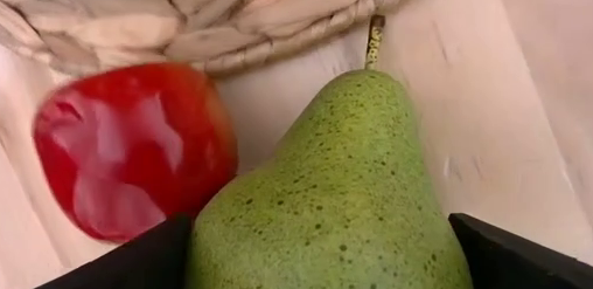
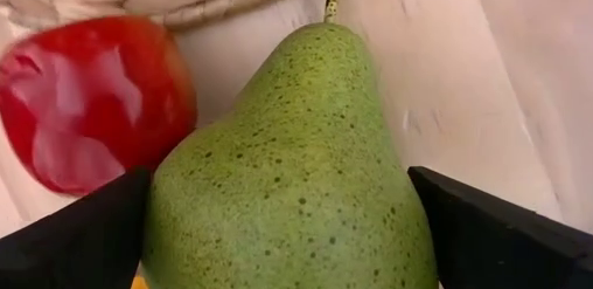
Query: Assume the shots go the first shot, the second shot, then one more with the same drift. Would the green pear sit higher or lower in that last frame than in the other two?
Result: higher
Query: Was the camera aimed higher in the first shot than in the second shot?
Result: yes
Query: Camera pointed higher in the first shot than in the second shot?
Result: yes
